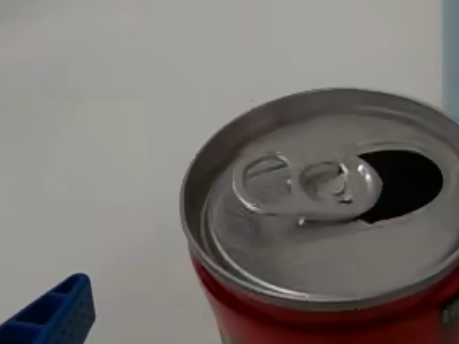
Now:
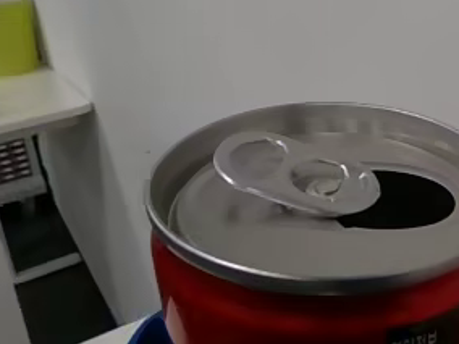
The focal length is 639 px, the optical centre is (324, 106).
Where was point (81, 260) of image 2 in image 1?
out of view
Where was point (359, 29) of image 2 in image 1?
out of view
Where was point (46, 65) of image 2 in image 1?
out of view
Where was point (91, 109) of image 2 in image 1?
out of view
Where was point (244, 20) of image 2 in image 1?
out of view
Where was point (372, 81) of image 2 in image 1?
out of view
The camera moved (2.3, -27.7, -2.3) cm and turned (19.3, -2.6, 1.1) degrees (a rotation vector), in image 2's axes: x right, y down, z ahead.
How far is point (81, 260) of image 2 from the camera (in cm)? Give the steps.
Match in image 1: out of view, so can't triangulate
Estimated depth ≈ 263.7 cm
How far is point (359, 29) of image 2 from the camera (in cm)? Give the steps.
Match in image 1: out of view, so can't triangulate
Estimated depth ≈ 43.5 cm
